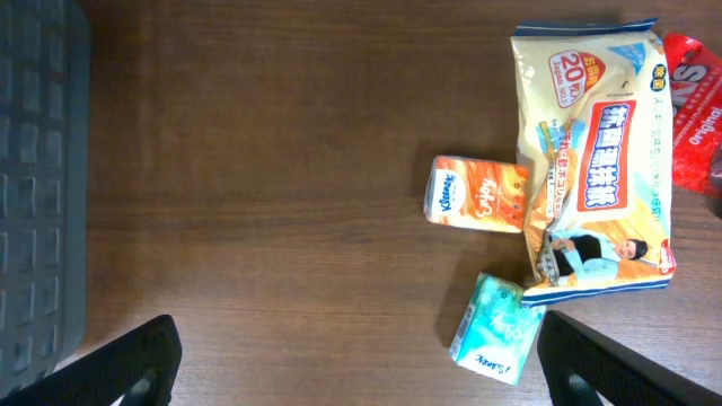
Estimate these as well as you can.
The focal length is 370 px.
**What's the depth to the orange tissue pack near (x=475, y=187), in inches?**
About 11.4in.

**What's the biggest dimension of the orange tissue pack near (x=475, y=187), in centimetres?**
About 7.7cm.

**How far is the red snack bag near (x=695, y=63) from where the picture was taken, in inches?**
Its depth is about 11.4in.

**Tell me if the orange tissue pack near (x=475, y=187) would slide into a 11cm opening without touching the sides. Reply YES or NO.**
YES

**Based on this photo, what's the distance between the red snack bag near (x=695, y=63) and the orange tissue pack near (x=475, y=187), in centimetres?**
I get 20.2cm.

